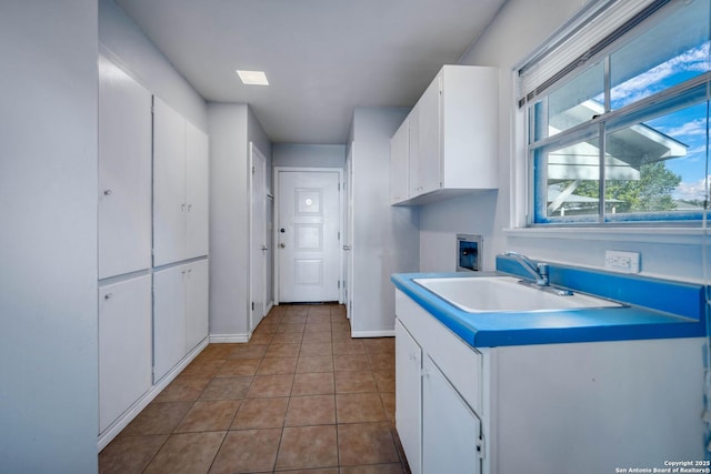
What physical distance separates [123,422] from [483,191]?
250cm

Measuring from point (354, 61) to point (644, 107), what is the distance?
1826 mm

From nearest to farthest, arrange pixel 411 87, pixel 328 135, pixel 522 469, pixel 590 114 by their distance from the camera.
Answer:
pixel 522 469 → pixel 590 114 → pixel 411 87 → pixel 328 135

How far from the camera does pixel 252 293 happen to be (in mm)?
3184

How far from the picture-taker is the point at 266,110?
3.14 m

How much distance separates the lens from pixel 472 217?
6.39 ft

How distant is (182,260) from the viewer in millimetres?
2318

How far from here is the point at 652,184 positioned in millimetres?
970

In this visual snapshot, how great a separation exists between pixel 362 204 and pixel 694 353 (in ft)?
8.33

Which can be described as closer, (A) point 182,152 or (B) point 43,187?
(B) point 43,187

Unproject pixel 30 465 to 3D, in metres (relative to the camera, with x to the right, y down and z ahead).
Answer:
(-0.77, 0.54, 0.69)

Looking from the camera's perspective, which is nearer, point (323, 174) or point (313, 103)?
point (313, 103)

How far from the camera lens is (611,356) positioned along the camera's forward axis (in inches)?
28.4

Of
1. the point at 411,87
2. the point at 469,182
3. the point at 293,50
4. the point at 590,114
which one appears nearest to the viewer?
the point at 590,114

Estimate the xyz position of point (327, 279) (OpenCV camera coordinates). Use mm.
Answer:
(-437, 651, 4496)

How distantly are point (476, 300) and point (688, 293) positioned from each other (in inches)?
28.5

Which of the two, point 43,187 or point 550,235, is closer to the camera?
point 43,187

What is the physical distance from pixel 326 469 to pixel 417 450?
1.68 feet

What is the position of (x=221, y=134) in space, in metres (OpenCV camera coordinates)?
(-1.34, -1.02, 2.91)

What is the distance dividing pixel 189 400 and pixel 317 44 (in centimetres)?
258

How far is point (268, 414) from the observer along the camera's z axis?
5.94ft

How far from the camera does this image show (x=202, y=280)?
269 cm

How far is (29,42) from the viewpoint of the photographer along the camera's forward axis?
69 centimetres
